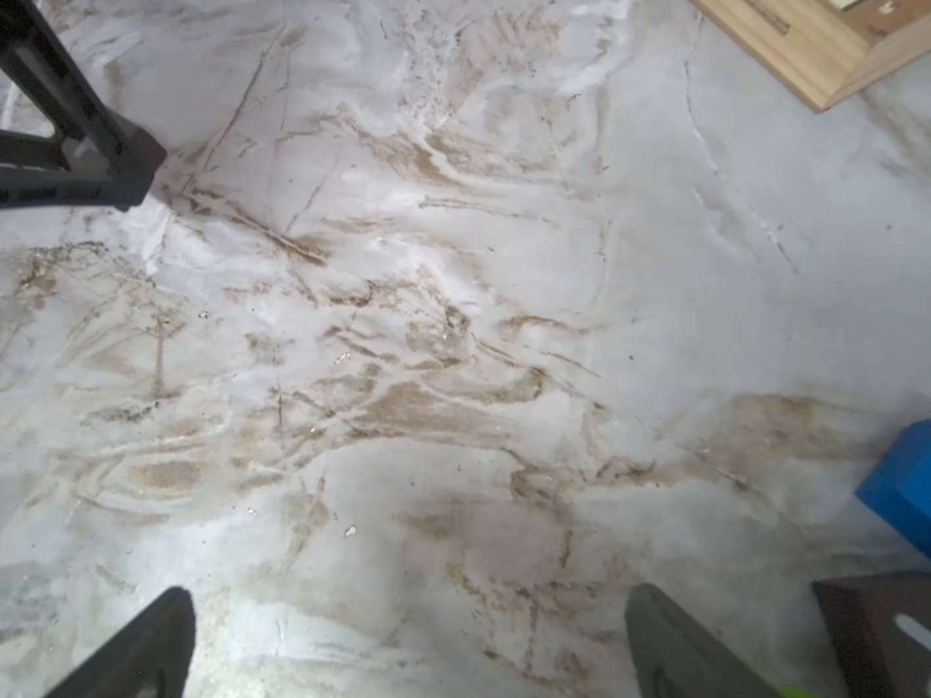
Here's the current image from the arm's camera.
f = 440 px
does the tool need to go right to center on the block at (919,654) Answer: Yes
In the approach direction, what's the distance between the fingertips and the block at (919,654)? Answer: About 0.7 centimeters
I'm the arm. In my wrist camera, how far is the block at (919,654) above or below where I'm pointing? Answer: 2.5 centimeters down
